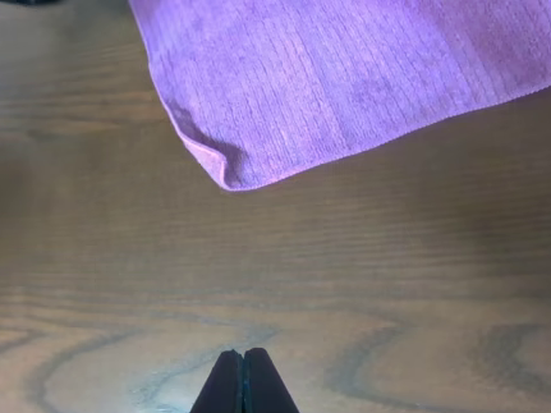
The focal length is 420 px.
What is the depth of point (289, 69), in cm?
33.6
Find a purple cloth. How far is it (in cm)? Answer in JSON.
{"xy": [297, 81], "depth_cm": 33.1}
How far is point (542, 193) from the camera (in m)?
0.269
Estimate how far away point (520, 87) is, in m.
0.284
